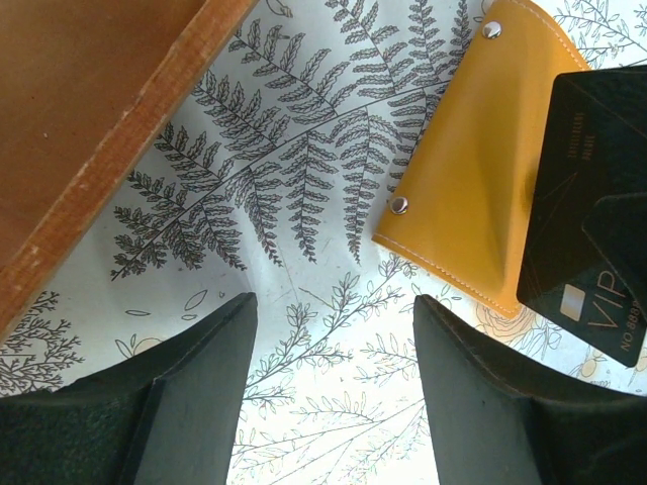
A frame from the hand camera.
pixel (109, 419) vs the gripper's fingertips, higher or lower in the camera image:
lower
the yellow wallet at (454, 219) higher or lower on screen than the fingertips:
higher
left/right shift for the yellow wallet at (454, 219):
right by 44 mm
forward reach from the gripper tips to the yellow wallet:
30 mm
